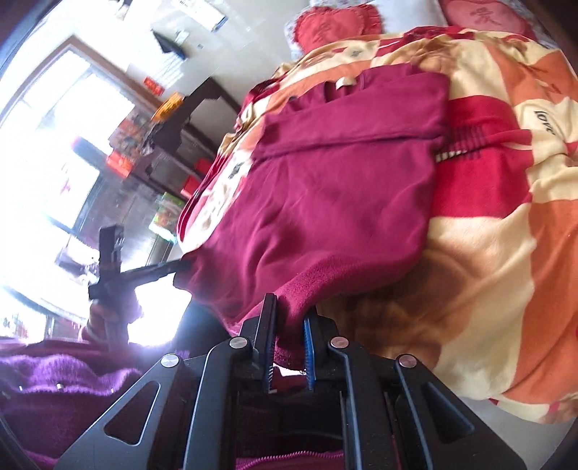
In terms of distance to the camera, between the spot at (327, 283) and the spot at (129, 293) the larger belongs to the spot at (129, 293).
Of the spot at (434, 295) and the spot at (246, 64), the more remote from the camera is the spot at (246, 64).
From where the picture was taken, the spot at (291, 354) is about 10.6 centimetres away.
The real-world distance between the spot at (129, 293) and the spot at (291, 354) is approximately 29.4 centimetres.
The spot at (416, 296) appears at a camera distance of 16.4 centimetres.
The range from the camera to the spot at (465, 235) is 15.8 centimetres.
